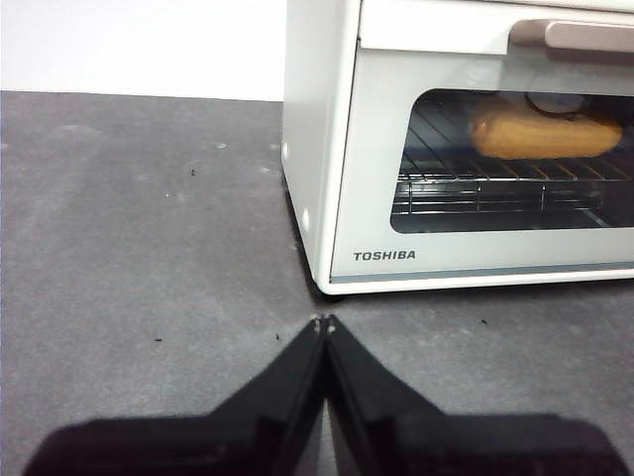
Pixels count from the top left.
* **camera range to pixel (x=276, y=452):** 7 cm
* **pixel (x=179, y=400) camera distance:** 25 cm
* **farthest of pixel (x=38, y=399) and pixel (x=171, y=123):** pixel (x=171, y=123)
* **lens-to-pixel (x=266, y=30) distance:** 66 cm
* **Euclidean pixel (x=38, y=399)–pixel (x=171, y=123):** 43 cm
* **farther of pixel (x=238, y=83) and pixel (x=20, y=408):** pixel (x=238, y=83)
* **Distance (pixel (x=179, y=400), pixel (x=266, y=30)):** 57 cm
